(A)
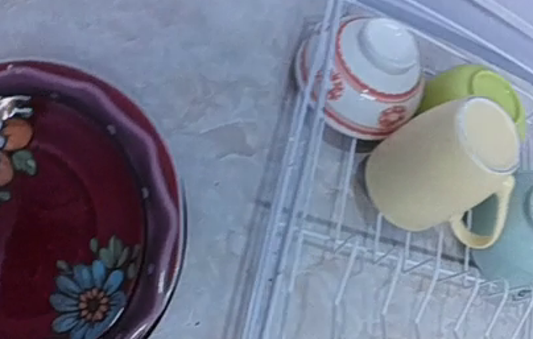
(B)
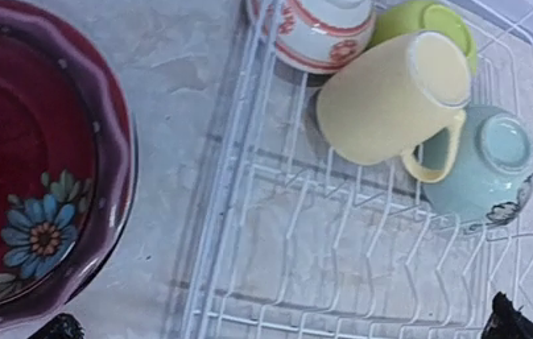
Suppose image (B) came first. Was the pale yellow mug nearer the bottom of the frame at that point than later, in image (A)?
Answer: no
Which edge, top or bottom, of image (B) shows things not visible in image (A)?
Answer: bottom
